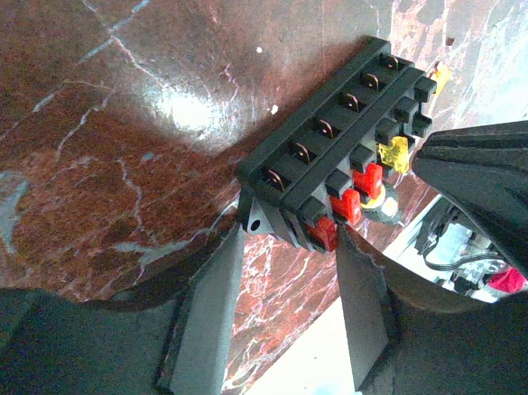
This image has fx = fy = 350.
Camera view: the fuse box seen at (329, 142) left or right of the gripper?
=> right
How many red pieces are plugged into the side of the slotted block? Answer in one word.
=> Three
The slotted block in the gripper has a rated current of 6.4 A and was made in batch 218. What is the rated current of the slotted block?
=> 6.4 A
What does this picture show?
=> A gripper is holding a slotted block with coloured pieces plugged into its side, above a shiny, veined, marble-like surface.
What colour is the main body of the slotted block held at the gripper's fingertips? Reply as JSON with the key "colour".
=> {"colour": "black"}
